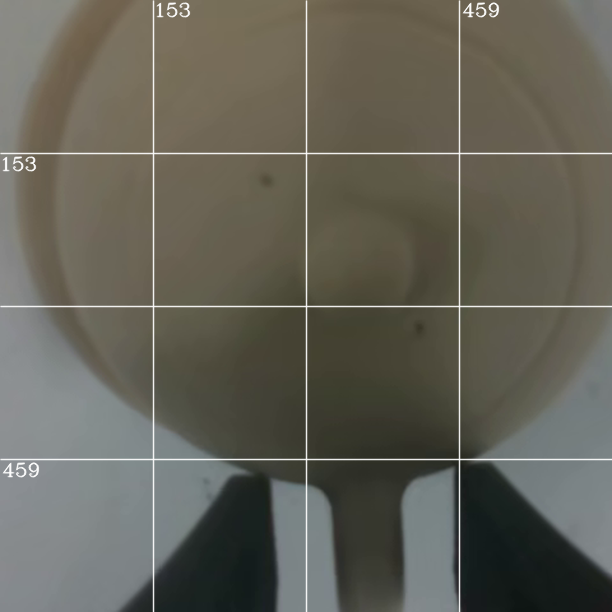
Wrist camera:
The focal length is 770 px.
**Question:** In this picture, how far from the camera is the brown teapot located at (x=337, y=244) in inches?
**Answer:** 5.2

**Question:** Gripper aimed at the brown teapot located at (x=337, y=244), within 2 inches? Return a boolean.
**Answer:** true

